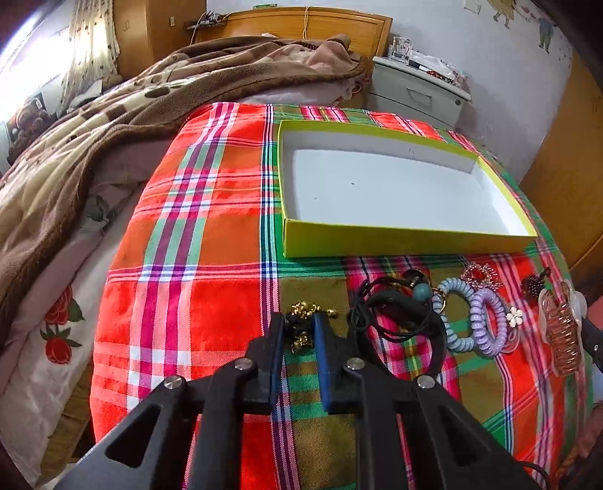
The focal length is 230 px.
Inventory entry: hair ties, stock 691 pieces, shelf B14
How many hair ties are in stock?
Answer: There are 691 pieces in stock.
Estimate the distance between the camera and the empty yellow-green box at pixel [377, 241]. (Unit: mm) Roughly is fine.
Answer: 139 millimeters
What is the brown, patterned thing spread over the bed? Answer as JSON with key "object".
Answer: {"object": "blanket"}
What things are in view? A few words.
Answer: Bed, blanket, open box, hair ties, plaid cloth, nightstand
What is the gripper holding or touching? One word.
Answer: Hair clip
